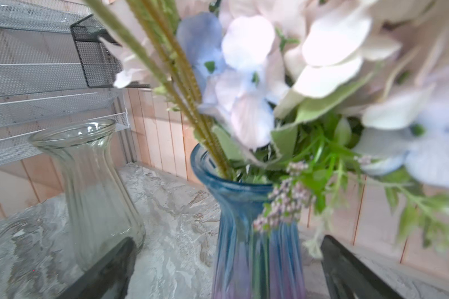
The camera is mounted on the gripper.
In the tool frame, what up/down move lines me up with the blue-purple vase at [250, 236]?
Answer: 26 mm down.
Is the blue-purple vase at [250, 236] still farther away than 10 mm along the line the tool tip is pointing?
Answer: Yep.
